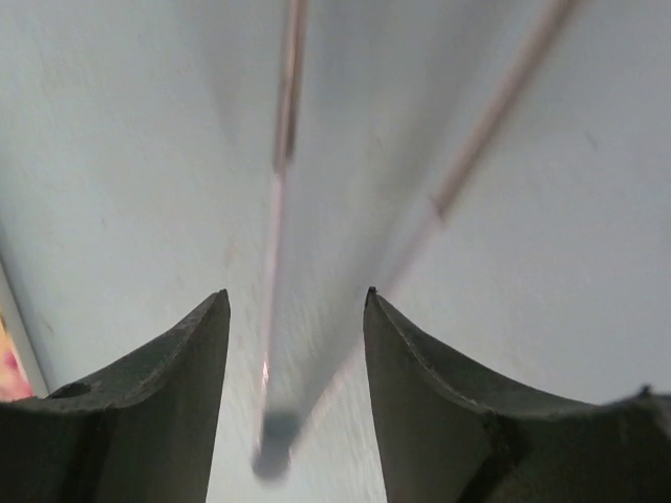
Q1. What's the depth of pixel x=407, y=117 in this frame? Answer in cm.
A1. 16.0 cm

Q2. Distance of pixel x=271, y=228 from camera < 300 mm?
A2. yes

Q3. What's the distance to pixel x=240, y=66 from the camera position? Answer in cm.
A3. 15.6 cm

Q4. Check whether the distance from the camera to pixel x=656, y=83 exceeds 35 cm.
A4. no

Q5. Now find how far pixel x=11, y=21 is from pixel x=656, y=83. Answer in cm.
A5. 22.2 cm

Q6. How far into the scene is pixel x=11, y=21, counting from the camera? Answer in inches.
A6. 6.0 in

